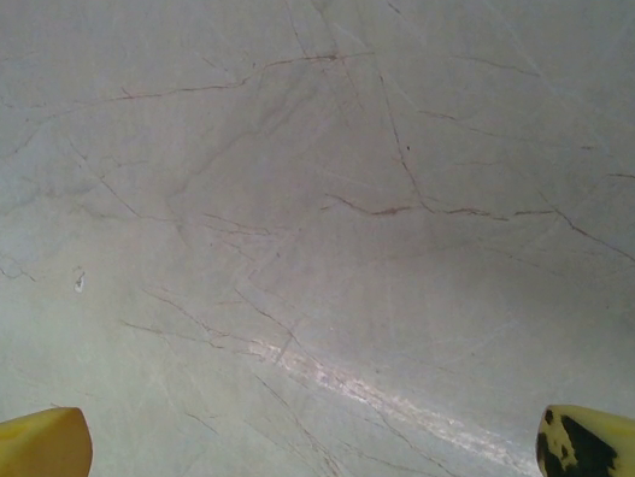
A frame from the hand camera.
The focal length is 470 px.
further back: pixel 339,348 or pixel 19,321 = pixel 19,321
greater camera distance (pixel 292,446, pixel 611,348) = pixel 292,446
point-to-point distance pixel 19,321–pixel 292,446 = 175 mm
